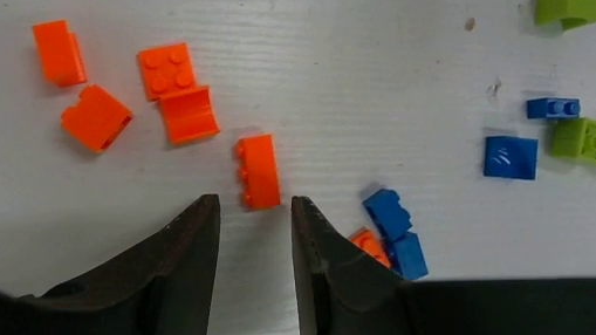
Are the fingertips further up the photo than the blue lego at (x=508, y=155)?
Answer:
No.
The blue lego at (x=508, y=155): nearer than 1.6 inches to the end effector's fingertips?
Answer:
No.
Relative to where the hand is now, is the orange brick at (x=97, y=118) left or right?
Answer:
Looks like left.
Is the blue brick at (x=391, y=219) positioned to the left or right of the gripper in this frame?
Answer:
Right, I think.
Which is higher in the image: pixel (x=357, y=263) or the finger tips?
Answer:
In the image, the finger tips appear higher than pixel (x=357, y=263).
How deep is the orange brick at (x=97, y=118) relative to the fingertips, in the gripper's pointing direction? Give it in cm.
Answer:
About 1.0 centimetres along the axis.
